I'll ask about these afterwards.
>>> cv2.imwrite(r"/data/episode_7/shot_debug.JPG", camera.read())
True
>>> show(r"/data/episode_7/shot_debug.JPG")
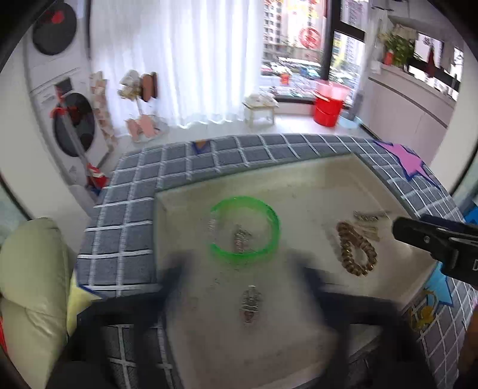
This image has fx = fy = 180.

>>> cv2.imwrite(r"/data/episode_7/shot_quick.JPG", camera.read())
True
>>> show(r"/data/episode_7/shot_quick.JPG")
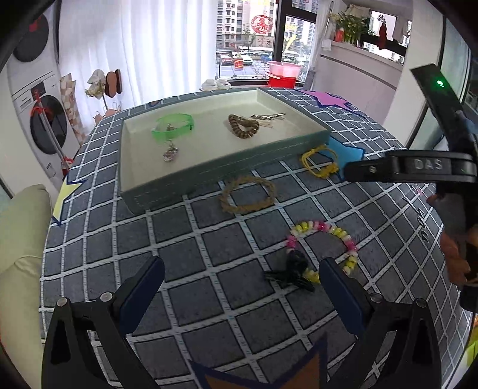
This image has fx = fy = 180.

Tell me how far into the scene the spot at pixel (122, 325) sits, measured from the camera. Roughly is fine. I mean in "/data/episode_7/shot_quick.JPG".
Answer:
It's 5 centimeters away.
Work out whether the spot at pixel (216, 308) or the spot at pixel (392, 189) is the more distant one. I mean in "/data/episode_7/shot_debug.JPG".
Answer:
The spot at pixel (392, 189) is the farther one.
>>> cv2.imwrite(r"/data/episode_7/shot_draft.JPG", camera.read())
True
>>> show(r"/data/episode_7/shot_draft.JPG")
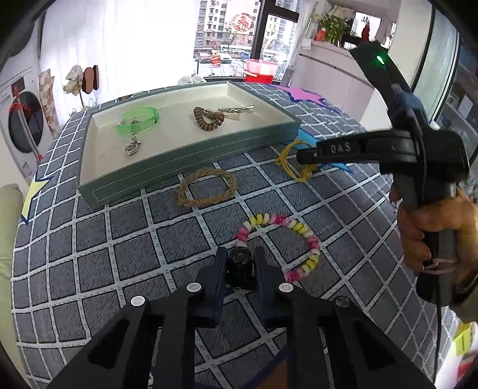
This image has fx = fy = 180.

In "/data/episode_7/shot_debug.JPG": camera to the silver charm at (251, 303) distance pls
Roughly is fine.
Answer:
14 centimeters.
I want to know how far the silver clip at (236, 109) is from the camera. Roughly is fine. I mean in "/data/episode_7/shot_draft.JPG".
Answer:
Depth: 29 centimeters.
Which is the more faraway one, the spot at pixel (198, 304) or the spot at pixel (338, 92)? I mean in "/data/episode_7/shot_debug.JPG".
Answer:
My answer is the spot at pixel (338, 92).
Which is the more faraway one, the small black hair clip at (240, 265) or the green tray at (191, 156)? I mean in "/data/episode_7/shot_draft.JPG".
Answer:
It's the green tray.
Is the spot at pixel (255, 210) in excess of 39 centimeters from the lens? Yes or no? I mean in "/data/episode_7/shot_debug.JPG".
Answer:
No
